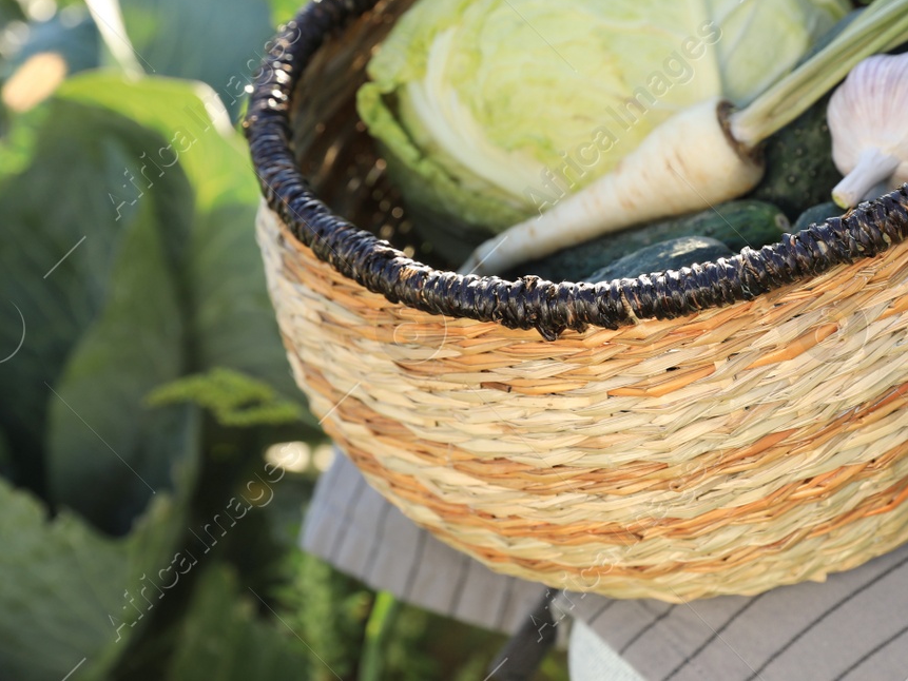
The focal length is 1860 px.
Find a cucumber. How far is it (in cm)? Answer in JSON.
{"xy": [703, 225], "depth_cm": 70.3}
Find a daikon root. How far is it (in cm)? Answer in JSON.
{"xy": [635, 191], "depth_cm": 71.7}
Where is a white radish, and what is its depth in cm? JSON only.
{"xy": [886, 22], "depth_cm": 71.8}
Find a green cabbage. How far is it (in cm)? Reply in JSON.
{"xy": [585, 51], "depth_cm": 74.5}
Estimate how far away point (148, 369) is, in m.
0.990
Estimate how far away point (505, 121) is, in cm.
75.4
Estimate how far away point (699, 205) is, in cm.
72.3
